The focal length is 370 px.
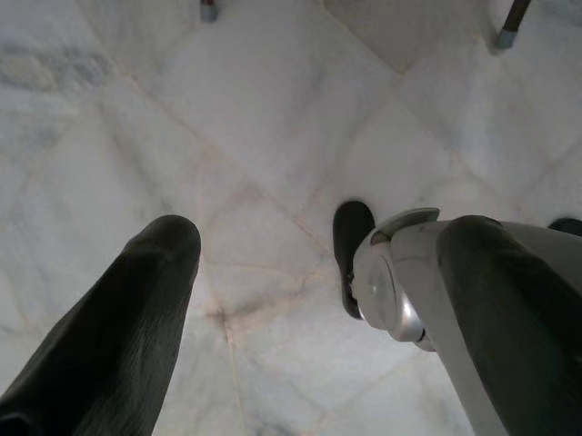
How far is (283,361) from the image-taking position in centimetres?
61.7

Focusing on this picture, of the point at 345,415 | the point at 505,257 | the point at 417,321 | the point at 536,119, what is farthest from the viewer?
the point at 345,415

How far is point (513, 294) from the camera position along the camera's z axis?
0.07m

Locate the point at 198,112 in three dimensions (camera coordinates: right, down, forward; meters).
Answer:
(-0.151, -0.165, 0.581)

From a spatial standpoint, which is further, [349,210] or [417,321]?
[349,210]

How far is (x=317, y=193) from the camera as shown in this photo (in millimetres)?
586

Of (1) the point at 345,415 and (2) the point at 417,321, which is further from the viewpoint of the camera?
(1) the point at 345,415

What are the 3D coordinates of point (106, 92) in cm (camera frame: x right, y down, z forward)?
(-29.9, -19.9, 58.7)

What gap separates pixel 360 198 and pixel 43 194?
0.53 meters

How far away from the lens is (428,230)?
0.22 meters

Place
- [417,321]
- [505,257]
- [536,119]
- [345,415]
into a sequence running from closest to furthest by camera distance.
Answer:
[505,257] < [417,321] < [536,119] < [345,415]

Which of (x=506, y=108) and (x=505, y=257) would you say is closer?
(x=505, y=257)

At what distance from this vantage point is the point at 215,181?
1.947 ft

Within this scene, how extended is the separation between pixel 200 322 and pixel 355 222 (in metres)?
0.31

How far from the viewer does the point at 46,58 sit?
58.9 cm

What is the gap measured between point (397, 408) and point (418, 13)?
2.059 feet

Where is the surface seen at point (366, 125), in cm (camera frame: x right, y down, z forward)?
(11.2, -14.1, 57.2)

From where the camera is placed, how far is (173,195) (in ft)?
1.97

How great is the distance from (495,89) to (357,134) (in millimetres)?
216

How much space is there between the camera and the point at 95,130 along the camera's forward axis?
23.44 inches

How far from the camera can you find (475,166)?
57.1cm

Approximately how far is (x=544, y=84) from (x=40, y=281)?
0.87 meters

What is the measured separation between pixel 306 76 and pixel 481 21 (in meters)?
0.27
